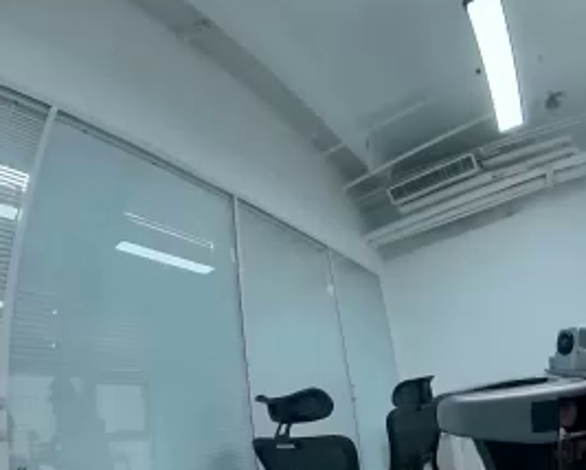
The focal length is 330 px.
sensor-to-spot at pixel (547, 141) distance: 2.87 m
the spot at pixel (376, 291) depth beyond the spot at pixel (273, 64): 1.05 m
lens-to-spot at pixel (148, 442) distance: 1.02 m
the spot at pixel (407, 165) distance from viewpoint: 3.66 m
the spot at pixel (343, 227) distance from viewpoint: 3.33 m
